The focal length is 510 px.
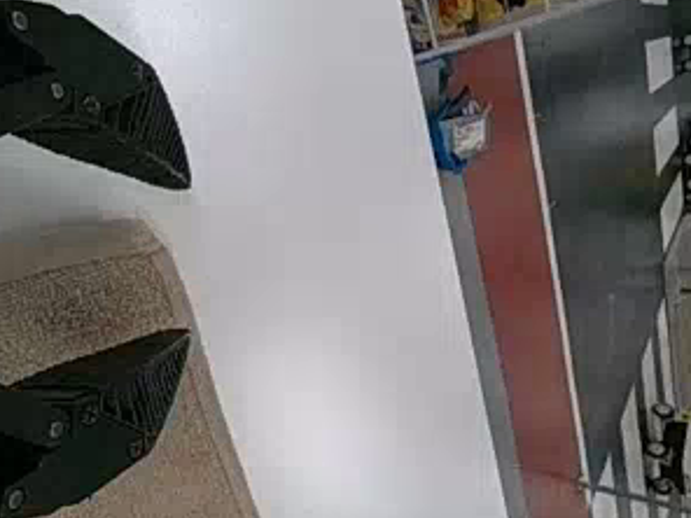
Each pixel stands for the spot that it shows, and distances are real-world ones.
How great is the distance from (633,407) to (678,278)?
2.486 metres

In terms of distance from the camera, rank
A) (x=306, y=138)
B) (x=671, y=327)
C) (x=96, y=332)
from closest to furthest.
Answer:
(x=96, y=332) < (x=306, y=138) < (x=671, y=327)

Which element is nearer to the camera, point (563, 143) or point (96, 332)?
point (96, 332)

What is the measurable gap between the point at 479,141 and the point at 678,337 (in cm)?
557.1

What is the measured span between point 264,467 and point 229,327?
2.96 inches

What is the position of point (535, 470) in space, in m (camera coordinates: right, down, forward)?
(1.119, 1.242, 2.904)

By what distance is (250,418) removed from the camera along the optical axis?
0.250 metres

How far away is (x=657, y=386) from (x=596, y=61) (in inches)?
133.19

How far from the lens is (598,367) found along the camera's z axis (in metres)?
3.538

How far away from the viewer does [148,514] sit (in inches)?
8.24

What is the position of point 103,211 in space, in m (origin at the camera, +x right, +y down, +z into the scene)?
(-0.093, -0.018, 0.199)

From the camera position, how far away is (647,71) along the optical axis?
5.195 meters

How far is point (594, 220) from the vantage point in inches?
139.86

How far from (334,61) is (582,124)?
3625 mm

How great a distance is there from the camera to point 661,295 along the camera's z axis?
5.421 m

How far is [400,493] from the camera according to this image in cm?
34.0

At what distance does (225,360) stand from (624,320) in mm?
4623

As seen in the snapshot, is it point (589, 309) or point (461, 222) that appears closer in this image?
point (461, 222)

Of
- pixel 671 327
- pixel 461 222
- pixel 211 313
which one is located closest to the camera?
pixel 211 313

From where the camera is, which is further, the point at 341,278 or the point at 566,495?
the point at 566,495

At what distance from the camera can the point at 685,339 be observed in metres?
6.210

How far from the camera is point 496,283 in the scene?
8.541 ft

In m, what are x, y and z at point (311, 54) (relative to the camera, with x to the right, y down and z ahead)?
(-0.019, -0.116, 0.286)
